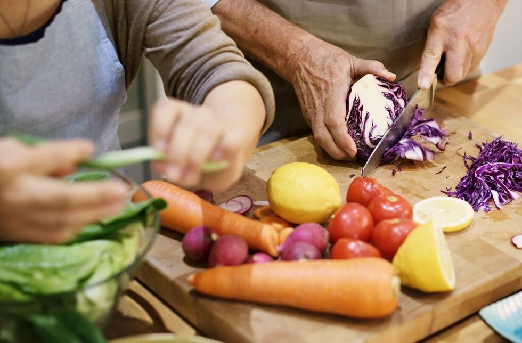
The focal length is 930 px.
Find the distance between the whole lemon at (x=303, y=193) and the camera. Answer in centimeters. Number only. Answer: 94.4
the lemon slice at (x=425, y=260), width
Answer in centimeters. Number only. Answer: 6.2
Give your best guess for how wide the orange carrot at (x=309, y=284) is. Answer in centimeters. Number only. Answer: 4.5
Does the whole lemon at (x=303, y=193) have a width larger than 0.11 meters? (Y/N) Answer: N.
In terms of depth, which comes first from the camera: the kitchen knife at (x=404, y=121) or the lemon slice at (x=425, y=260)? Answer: lemon slice
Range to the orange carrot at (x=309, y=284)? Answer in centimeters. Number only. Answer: 84.2
